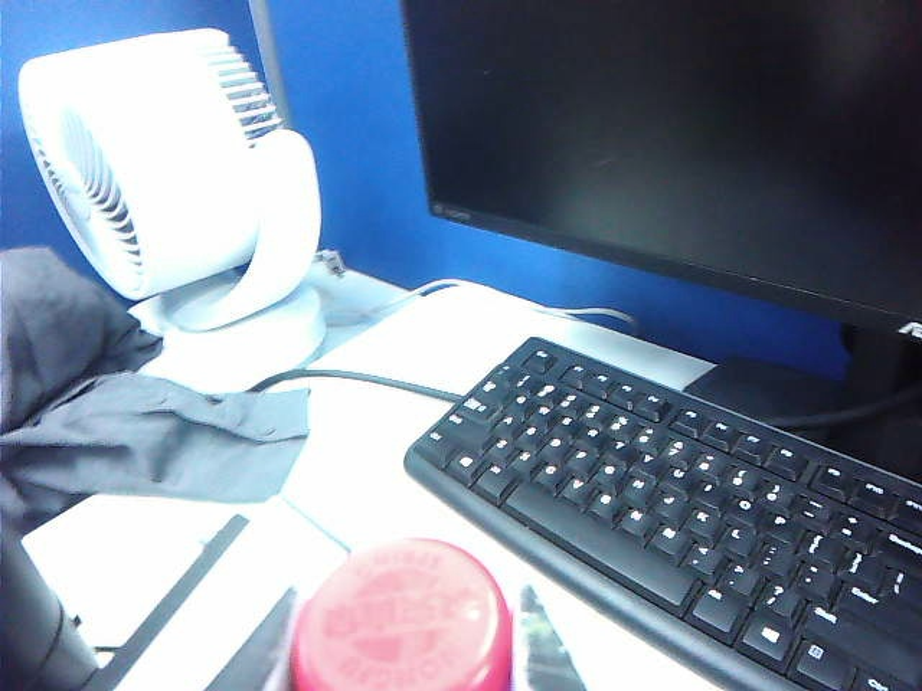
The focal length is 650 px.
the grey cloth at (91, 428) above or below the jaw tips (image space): above
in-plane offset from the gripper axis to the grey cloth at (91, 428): left: 24 cm, down: 19 cm
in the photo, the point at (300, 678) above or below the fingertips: below
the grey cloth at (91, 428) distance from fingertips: 41 cm
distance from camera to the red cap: 10 cm
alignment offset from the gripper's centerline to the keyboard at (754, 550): right: 15 cm, down: 18 cm
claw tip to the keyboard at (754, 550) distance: 29 cm
